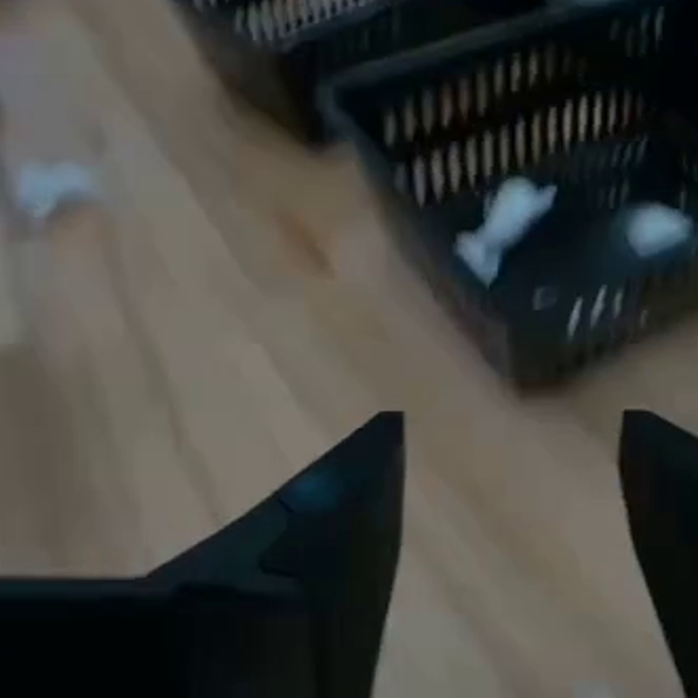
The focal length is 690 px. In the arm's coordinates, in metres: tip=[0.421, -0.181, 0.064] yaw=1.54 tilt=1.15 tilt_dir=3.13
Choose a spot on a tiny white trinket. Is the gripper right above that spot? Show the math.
Tiny white trinket: pixel (519, 203)
Where the gripper would land: (508, 604)
Offset right in the picture ≈ 0.012 m
Offset up in the picture ≈ 0.129 m
Picture right, in the arm's axes = (cos(yaw), sin(yaw)) = (cos(1.54), sin(1.54)) = (0.031, 1.000)
Picture up, in the arm's axes = (-sin(yaw), cos(yaw)) = (-1.000, 0.031)
Move = offset right × picture right + offset up × picture up = 0.012 × (0.031, 1.000) + 0.129 × (-1.000, 0.031) = (-0.129, 0.016) m
Target = tip + move = (0.421, -0.181) + (-0.129, 0.016) = (0.292, -0.165) m
Distance to move = √((-0.129)² + 0.016²) = 0.130 m
Lined up (within 0.02 m)? 0.130 ≥ 0.02, so no
